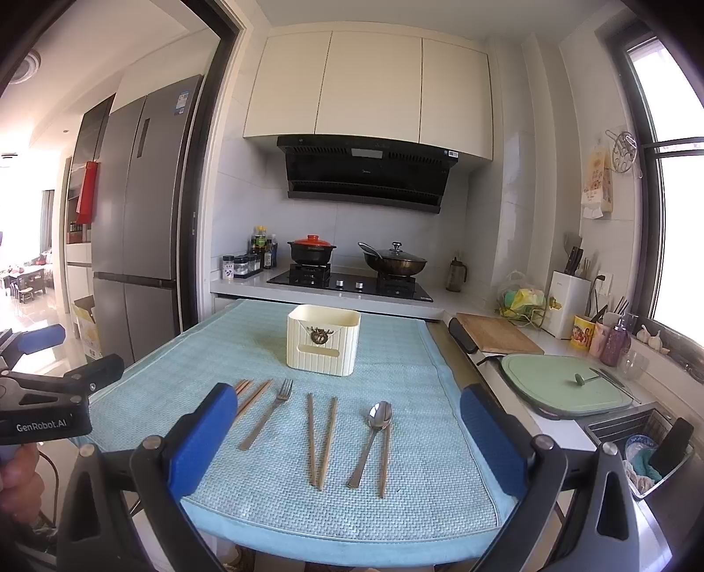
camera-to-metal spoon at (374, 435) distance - 423 millimeters
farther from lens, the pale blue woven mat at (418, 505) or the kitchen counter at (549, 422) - the kitchen counter
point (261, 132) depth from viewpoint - 1106 millimeters
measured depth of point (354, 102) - 1035 millimeters
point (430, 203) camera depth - 1410 millimeters
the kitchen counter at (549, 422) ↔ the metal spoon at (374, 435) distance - 322 millimeters
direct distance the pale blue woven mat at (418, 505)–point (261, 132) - 1497 millimeters
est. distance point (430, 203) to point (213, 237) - 1151 millimeters
